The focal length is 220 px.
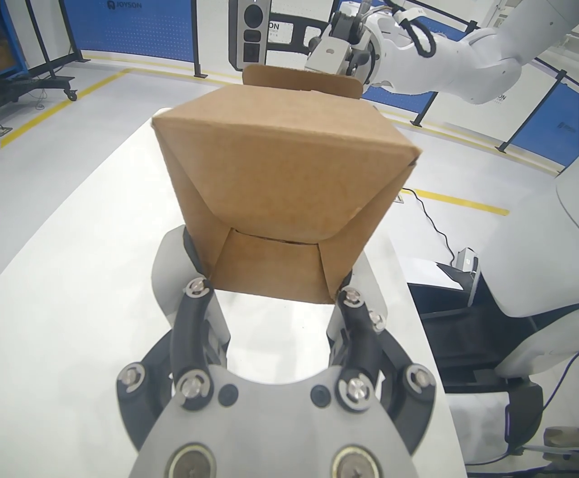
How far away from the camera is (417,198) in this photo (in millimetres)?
1694

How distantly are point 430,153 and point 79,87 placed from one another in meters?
3.718

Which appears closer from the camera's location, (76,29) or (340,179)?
(340,179)

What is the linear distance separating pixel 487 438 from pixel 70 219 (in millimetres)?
970

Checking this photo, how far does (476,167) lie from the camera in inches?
91.13

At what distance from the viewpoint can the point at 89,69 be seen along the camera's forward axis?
2.272 metres

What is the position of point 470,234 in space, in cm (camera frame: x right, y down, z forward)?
(143.1, -6.5, 153.2)

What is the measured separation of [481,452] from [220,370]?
76.2 cm

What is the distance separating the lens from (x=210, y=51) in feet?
7.912

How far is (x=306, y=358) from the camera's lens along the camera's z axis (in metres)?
0.266

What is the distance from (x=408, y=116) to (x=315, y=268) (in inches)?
143.89

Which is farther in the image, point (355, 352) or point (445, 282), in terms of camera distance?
point (445, 282)

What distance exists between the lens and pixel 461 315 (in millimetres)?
634

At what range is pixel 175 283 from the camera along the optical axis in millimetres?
89

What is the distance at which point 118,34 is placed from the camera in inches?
89.21

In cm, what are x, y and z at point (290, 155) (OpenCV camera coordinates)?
(0.4, -2.5, 6.2)

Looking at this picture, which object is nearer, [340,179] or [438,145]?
[340,179]

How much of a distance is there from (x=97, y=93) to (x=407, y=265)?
2.889 metres

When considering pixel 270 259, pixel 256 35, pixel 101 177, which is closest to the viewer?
pixel 270 259

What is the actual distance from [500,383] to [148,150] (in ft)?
3.568

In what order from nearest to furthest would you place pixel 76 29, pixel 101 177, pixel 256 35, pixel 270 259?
pixel 270 259 → pixel 256 35 → pixel 101 177 → pixel 76 29

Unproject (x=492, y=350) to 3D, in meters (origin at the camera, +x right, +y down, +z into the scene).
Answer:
(0.581, 0.289, 0.534)

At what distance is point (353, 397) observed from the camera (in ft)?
0.184
